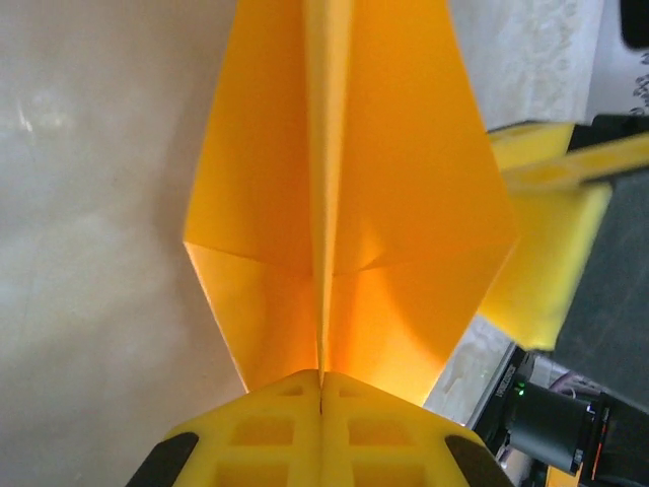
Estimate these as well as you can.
What distance separates point (x=628, y=268) from the camera?
Answer: 0.072 m
Roughly how far is point (x=166, y=134) from point (x=585, y=335) in the actual scene?
Answer: 0.089 m
How far back from the lens is point (x=166, y=134)?
Answer: 0.074 m
Please verify whether the lens is less than 0.04 m from point (x=577, y=293). Reply YES or NO.
Answer: NO
What distance is point (x=477, y=234) from the camera at?
Answer: 0.074 m
